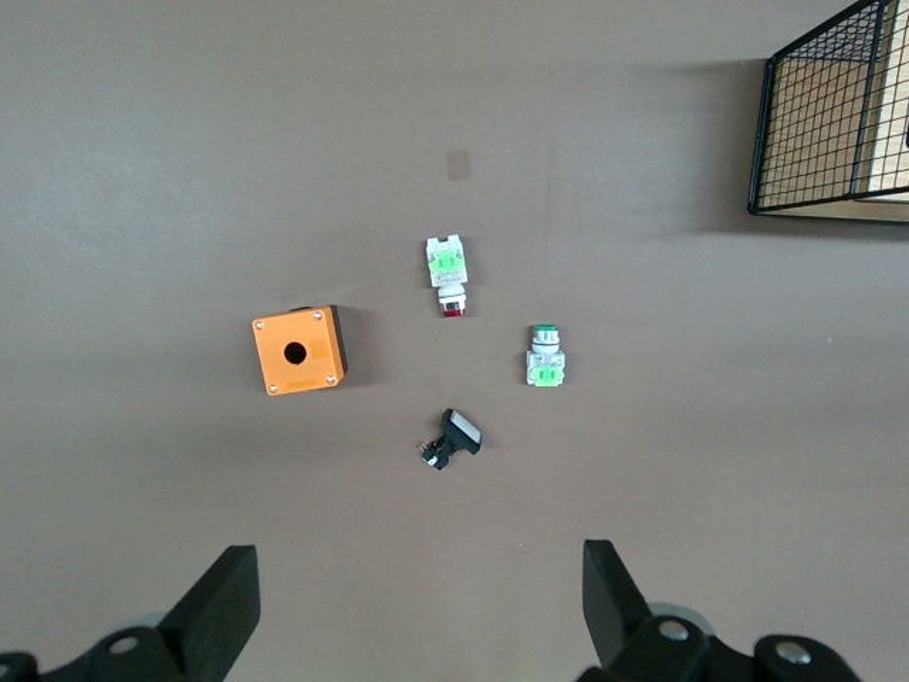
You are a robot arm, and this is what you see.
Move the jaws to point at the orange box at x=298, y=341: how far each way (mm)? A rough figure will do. 145 mm left, 35 mm up
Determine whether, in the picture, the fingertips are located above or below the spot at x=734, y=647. above
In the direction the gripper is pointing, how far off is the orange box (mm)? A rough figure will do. 372 mm
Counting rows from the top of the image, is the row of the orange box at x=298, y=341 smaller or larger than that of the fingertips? smaller
